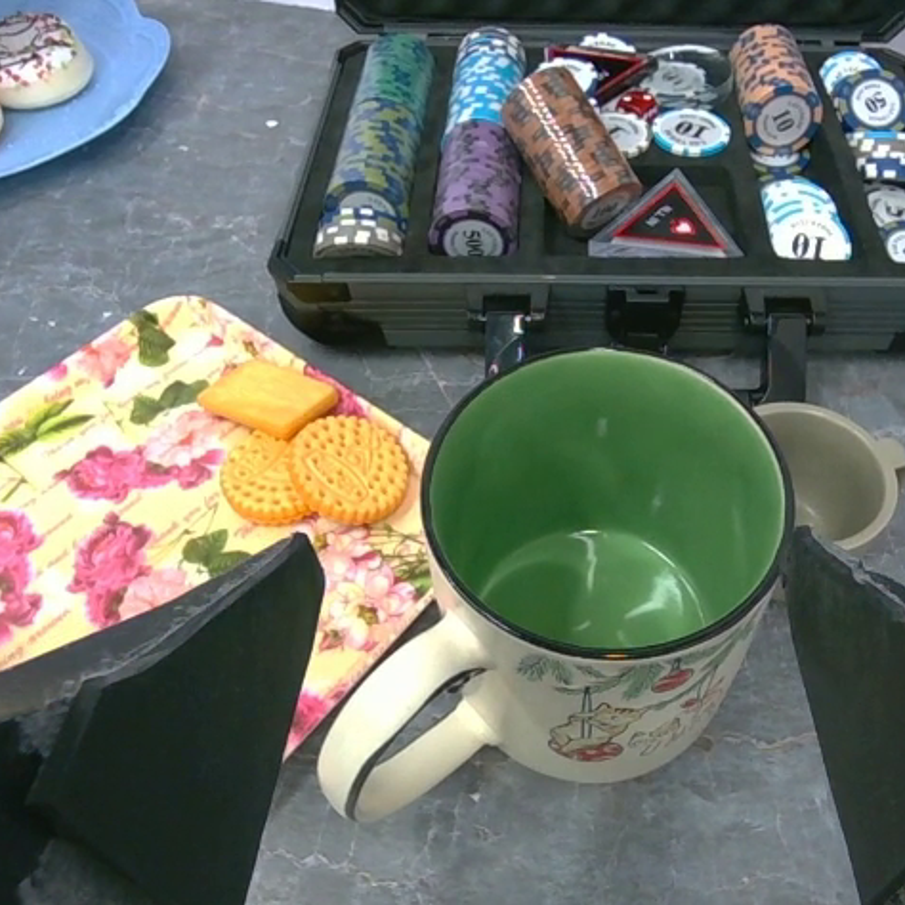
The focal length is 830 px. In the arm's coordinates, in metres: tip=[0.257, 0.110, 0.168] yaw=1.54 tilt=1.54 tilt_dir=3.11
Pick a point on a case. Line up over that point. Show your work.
Case: pixel (768, 306)
Where the gripper would land: (549, 694)
Error right in the picture ~ 0.094 m
Error up in the picture ~ 0.192 m
Picture right, in the arm's axes = (cos(yaw), sin(yaw)) = (cos(1.54), sin(1.54)) = (0.031, 1.000)
Picture up, in the arm's axes = (-sin(yaw), cos(yaw)) = (-1.000, 0.031)
Move = error right * picture right + error up * picture up = 0.094 * (0.031, 1.000) + 0.192 * (-1.000, 0.031) = (-0.189, 0.100) m
Target = tip + move = (0.257, 0.110) + (-0.189, 0.100) = (0.068, 0.210) m
Distance to move = sqrt((-0.189)**2 + 0.100**2) = 0.214 m
Lined up already (within 0.02 m)? 0.214 >= 0.02, so no
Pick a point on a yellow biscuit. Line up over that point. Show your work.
Yellow biscuit: pixel (352, 466)
Where the gripper would land: (549, 694)
Error right in the picture ~ -0.079 m
Error up in the picture ~ 0.120 m
Picture right, in the arm's axes = (cos(yaw), sin(yaw)) = (cos(1.54), sin(1.54)) = (0.031, 1.000)
Picture up, in the arm's axes = (-sin(yaw), cos(yaw)) = (-1.000, 0.031)
Move = error right * picture right + error up * picture up = -0.079 * (0.031, 1.000) + 0.120 * (-1.000, 0.031) = (-0.122, -0.075) m
Target = tip + move = (0.257, 0.110) + (-0.122, -0.075) = (0.135, 0.035) m
Distance to move = sqrt((-0.122)**2 + (-0.075)**2) = 0.143 m
Lined up already (within 0.02 m)? 0.143 >= 0.02, so no
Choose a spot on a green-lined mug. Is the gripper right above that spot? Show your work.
Green-lined mug: pixel (606, 478)
Where the gripper would land: (549, 694)
Error right in the picture ~ 0.020 m
Error up in the picture ~ 0.097 m
Picture right, in the arm's axes = (cos(yaw), sin(yaw)) = (cos(1.54), sin(1.54)) = (0.031, 1.000)
Picture up, in the arm's axes = (-sin(yaw), cos(yaw)) = (-1.000, 0.031)
Move = error right * picture right + error up * picture up = 0.020 * (0.031, 1.000) + 0.097 * (-1.000, 0.031) = (-0.096, 0.023) m
Target = tip + move = (0.257, 0.110) + (-0.096, 0.023) = (0.161, 0.133) m
Distance to move = sqrt((-0.096)**2 + 0.023**2) = 0.099 m
Lined up (within 0.02 m)? 0.099 >= 0.02, so no
